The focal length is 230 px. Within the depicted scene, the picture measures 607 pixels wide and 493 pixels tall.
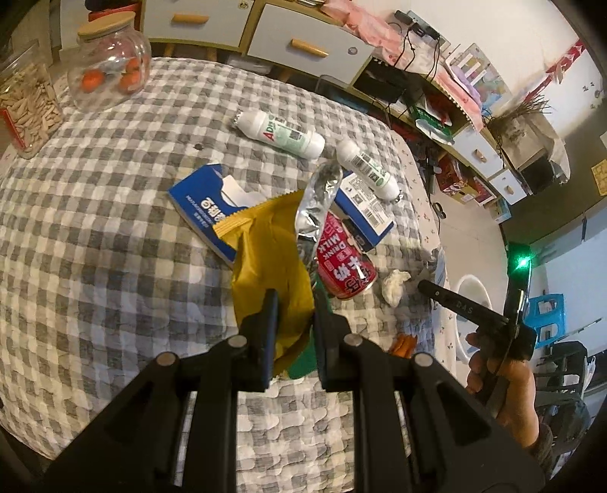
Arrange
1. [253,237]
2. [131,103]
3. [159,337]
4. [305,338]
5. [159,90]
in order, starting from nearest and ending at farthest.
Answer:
[305,338] < [253,237] < [159,337] < [131,103] < [159,90]

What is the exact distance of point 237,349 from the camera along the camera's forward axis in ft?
0.228

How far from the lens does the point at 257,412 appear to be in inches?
6.41

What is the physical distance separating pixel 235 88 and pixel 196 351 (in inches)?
13.70

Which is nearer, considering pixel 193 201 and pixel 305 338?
pixel 305 338

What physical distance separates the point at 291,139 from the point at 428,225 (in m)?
0.276

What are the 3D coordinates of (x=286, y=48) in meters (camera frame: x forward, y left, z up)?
(0.544, 0.021, 0.586)

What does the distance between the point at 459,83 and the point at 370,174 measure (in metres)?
0.867

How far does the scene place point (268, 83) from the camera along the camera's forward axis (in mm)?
331

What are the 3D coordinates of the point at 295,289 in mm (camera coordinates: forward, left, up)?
(106, -1, -24)

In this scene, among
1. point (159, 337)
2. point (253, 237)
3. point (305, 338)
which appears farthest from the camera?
point (159, 337)

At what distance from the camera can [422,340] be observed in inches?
10.06

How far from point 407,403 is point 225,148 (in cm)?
27.9

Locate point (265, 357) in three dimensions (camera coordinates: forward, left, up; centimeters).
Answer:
(6.8, 0.9, -3.8)

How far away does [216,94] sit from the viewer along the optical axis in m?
0.277

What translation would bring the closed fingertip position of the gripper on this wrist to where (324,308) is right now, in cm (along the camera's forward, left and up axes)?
(-3.3, -1.4, 0.4)

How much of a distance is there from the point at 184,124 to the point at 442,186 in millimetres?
1219

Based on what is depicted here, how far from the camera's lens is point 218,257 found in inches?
8.07

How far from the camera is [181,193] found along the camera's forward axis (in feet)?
0.620

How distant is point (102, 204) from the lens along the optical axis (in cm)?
17.2

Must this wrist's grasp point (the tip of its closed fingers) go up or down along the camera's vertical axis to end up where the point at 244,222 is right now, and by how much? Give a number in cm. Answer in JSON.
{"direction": "up", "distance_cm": 4.4}

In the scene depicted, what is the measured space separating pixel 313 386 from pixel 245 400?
6.7 cm

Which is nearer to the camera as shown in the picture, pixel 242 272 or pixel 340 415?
pixel 242 272

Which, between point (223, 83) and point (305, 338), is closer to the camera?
point (305, 338)

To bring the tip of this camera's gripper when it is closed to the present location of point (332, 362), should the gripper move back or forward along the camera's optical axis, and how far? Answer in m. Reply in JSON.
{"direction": "back", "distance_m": 0.062}

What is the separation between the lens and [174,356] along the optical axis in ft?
0.207

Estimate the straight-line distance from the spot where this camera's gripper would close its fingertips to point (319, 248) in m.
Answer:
0.081
